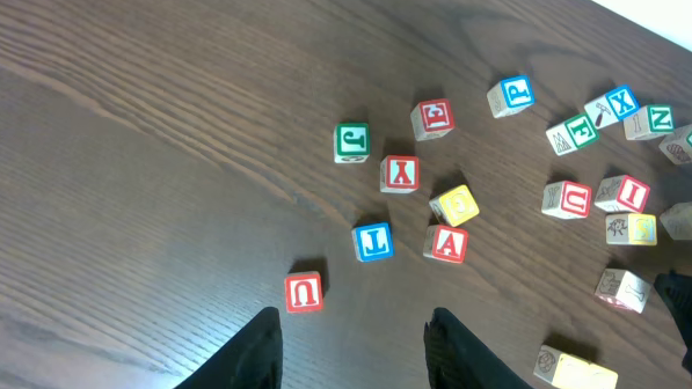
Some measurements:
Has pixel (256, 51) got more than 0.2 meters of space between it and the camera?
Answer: Yes
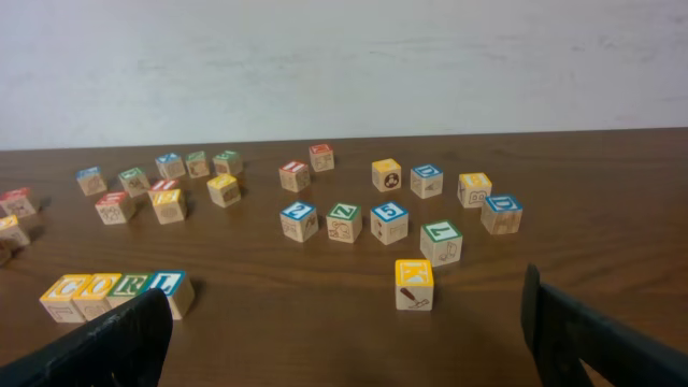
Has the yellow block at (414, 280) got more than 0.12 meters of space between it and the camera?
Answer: Yes
